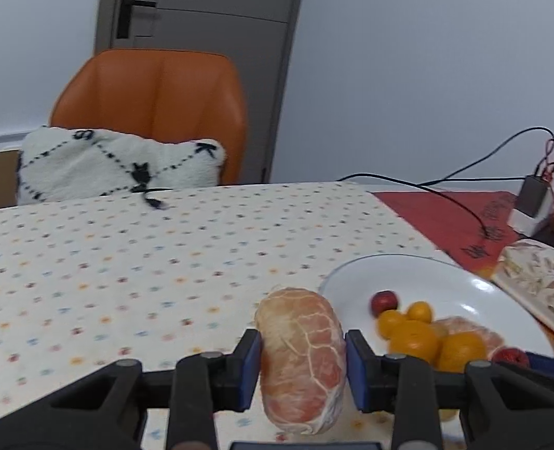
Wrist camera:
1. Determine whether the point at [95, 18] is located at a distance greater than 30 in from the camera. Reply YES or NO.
YES
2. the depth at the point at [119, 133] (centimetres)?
Looks like 77.1 cm.
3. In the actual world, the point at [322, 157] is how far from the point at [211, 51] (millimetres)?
They're about 674 mm apart.
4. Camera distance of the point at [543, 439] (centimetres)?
Somewhere near 4.9 cm.
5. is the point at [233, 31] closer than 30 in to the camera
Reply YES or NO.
NO
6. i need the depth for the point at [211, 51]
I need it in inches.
Estimated at 60.5 in.
